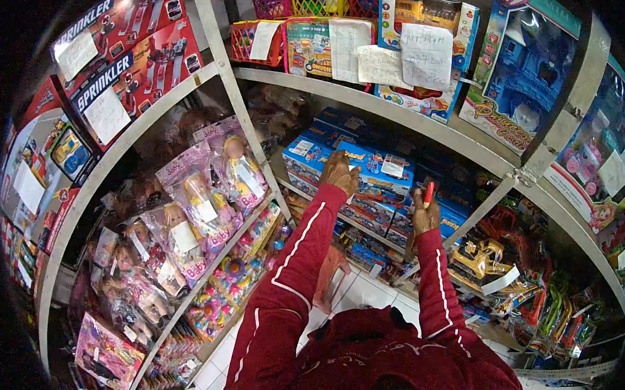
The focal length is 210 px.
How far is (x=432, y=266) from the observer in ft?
1.164

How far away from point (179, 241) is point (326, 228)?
0.605 m

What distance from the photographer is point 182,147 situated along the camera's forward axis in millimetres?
909

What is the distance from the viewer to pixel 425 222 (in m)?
0.381

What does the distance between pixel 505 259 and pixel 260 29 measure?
0.982 meters

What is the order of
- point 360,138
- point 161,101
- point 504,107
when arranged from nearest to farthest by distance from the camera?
point 504,107 < point 161,101 < point 360,138

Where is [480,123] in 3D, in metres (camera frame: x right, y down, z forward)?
(0.319, -0.145, 0.299)

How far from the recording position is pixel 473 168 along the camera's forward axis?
60.1 centimetres

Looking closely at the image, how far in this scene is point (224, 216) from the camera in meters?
0.767

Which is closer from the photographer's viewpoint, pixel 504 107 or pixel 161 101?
pixel 504 107

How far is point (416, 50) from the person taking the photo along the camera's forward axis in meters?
0.229

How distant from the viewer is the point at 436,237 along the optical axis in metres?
0.367

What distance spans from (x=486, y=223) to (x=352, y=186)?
1.838 ft

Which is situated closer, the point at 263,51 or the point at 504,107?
the point at 504,107

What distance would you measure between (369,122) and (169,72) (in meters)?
0.700

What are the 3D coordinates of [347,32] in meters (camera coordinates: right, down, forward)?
(0.053, -0.281, 0.286)

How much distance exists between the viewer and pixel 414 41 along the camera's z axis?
22.0cm

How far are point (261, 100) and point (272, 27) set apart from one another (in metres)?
0.806

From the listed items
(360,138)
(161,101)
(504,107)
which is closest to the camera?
(504,107)

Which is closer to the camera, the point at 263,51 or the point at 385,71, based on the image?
the point at 385,71

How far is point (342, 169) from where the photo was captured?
1.434 feet

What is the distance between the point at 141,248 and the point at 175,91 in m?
0.611

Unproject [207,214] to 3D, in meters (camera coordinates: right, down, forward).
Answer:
(-0.397, 0.070, 0.734)
